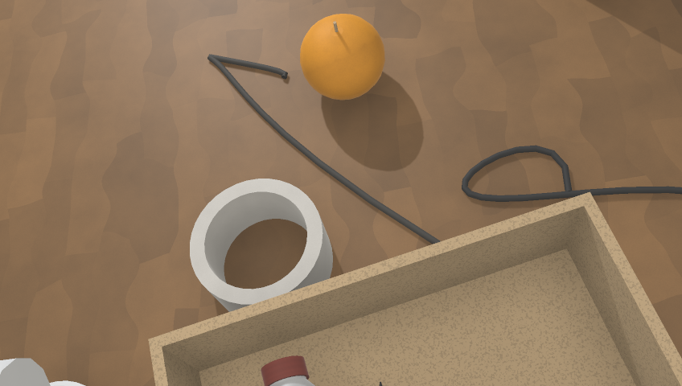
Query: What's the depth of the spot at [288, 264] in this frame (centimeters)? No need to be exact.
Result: roughly 52 centimetres
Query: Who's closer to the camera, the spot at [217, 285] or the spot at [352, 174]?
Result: the spot at [217, 285]
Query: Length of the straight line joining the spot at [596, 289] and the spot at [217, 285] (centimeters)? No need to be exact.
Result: roughly 26 centimetres
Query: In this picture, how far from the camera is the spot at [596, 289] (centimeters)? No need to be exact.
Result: roughly 46 centimetres
